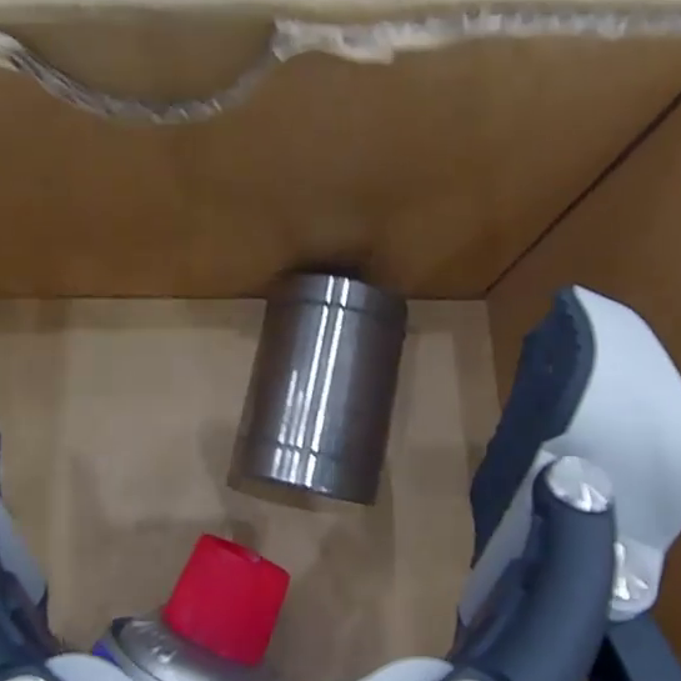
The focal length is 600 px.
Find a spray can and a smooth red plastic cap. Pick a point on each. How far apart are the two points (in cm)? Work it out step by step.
Spray can: at (200, 650), depth ≈ 16.9 cm
Smooth red plastic cap: at (228, 595), depth ≈ 17.6 cm
Offset in the image plane ≈ 1.5 cm
Depth offset = 17.6 - 16.9 = 0.7 cm
Total distance = √(offset in the image plane² + depth offset²) = √(1.5² + 0.7²) = 1.7 cm
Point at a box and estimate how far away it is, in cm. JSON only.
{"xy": [39, 18], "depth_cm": 10.9}
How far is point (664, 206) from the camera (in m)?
0.134
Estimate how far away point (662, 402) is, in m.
0.082
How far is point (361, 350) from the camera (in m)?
0.190
